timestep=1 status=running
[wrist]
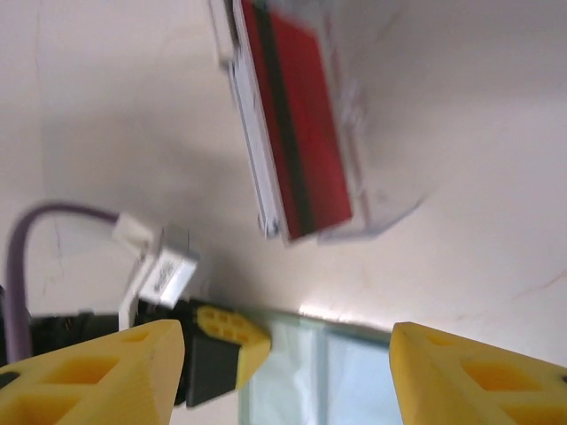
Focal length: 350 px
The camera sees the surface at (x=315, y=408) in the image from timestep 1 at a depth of 264 millimetres.
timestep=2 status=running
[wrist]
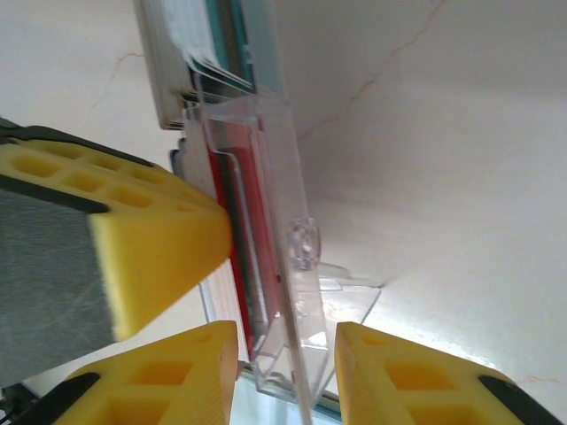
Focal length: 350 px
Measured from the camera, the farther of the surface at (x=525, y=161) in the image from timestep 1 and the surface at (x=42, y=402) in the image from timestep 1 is the surface at (x=525, y=161) in the image from timestep 1.
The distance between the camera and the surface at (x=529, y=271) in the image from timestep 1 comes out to 184 millimetres.
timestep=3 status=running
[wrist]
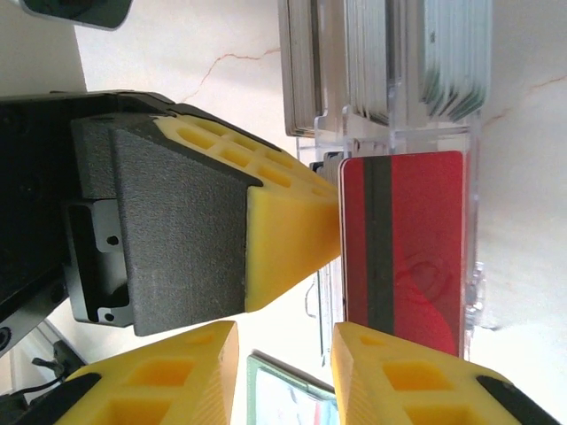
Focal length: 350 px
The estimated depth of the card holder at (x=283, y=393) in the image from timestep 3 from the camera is 269 millimetres.
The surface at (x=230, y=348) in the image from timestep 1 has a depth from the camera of 237 millimetres.
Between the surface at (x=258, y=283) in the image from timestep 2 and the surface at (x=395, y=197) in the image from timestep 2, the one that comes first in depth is the surface at (x=258, y=283) in the image from timestep 2.
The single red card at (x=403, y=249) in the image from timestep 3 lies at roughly 87 millimetres from the camera.
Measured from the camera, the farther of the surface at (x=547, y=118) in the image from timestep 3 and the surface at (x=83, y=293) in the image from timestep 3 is the surface at (x=547, y=118) in the image from timestep 3.
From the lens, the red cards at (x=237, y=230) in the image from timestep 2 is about 117 millimetres away.
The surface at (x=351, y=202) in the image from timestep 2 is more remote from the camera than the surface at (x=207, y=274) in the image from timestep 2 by 85 millimetres.
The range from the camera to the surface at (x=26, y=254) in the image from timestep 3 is 81 millimetres.
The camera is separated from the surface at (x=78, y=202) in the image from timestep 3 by 88 millimetres.
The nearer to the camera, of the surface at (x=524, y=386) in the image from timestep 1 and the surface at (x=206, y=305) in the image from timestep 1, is the surface at (x=524, y=386) in the image from timestep 1.
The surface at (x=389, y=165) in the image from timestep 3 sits 86 millimetres from the camera.
